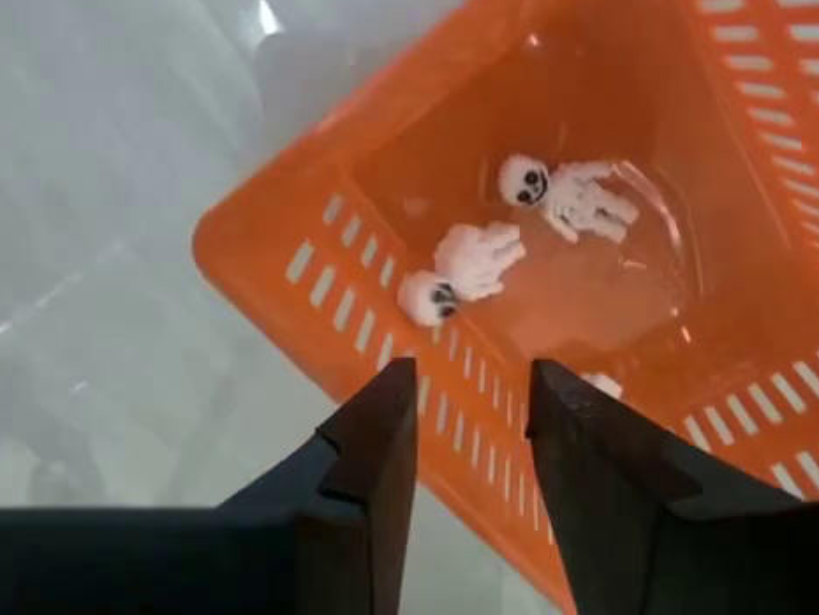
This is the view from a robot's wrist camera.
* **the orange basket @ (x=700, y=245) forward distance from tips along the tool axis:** 5.5 cm
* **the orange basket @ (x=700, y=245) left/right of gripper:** Right
